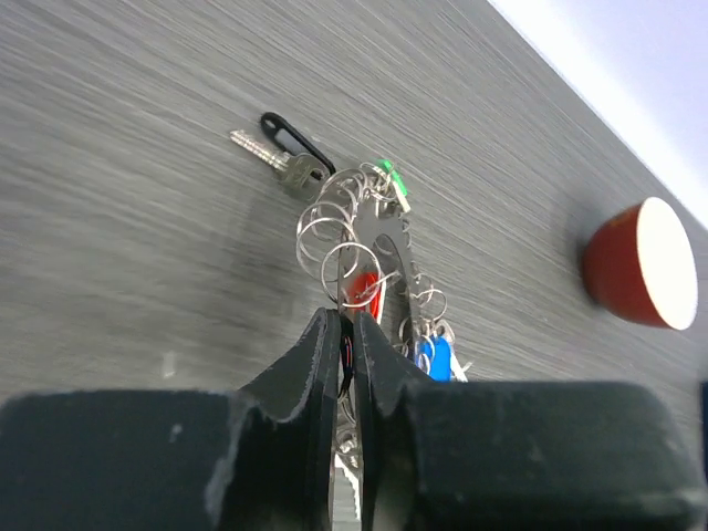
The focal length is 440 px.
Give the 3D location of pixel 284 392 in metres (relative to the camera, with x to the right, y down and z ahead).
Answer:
(-0.013, 0.023, 0.079)

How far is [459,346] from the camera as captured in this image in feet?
0.96

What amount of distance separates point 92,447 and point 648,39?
1.836ft

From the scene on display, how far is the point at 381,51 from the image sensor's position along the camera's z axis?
11.73 inches

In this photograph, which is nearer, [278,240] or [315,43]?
[278,240]

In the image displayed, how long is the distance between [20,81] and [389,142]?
19.5 cm

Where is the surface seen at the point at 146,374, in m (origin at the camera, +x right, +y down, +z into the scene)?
(-0.087, 0.044, 0.179)

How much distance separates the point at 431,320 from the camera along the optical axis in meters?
0.28

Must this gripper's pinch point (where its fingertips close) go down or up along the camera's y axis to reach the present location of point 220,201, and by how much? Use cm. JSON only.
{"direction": "up", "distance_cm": 5.0}

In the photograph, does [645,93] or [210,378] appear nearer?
[210,378]

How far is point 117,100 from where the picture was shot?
0.19 metres

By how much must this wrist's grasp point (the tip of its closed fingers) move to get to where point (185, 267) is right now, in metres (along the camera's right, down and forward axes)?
(-0.074, -0.019, 0.047)

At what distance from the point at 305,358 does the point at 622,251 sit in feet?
1.15

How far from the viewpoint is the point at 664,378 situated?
47.8cm

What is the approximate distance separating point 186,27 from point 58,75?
6.8 centimetres

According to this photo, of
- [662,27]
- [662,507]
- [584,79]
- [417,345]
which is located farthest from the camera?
[584,79]

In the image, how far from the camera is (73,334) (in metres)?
0.17

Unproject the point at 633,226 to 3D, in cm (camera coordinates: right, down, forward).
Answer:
(23.0, -3.4, 35.6)

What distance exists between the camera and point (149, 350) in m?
0.18

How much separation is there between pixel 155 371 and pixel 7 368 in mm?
50

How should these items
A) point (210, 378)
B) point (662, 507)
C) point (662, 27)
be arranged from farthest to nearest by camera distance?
1. point (662, 27)
2. point (210, 378)
3. point (662, 507)

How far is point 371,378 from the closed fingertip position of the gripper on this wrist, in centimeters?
6.3

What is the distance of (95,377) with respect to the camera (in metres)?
0.17

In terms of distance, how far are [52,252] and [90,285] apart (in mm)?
18

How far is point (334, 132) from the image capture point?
262 mm

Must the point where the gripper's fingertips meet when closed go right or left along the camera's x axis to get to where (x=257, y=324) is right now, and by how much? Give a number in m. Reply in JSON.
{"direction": "left", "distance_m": 0.044}
